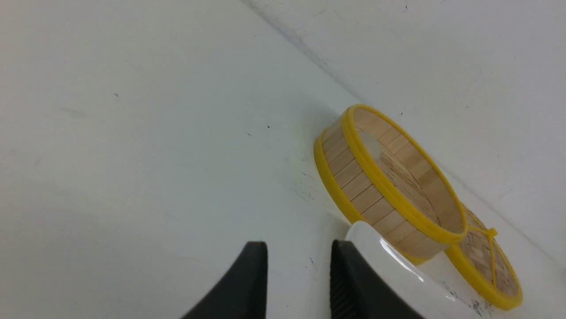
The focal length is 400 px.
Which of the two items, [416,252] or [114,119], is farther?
[416,252]

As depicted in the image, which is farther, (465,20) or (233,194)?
(465,20)

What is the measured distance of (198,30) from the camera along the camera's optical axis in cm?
50.2

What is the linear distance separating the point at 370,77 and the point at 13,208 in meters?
0.682

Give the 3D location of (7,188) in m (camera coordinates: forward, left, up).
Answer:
(0.210, 0.146, -0.013)

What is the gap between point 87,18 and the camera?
360 mm

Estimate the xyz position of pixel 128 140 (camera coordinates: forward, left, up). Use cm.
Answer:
(29.3, 11.6, 1.7)

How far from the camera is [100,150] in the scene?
0.884 feet

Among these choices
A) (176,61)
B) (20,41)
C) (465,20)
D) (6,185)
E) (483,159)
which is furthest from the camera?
(483,159)

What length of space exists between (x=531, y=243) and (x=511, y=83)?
0.450 metres

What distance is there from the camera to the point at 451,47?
738 mm

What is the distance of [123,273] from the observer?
0.222 meters

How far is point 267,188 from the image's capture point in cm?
37.4

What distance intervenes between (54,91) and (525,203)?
1.011 meters

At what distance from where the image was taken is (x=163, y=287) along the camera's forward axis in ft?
0.767

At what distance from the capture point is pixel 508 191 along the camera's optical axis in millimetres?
942

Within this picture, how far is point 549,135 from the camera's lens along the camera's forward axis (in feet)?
2.770

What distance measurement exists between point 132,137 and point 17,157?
83 mm

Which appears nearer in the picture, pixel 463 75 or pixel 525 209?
pixel 463 75

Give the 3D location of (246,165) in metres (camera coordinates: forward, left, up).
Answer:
(0.376, 0.038, -0.001)

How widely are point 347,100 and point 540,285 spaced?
543 millimetres

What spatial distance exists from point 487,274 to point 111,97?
0.551 metres

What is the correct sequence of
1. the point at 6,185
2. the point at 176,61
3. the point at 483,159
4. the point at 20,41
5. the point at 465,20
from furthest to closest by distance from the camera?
the point at 483,159
the point at 465,20
the point at 176,61
the point at 20,41
the point at 6,185
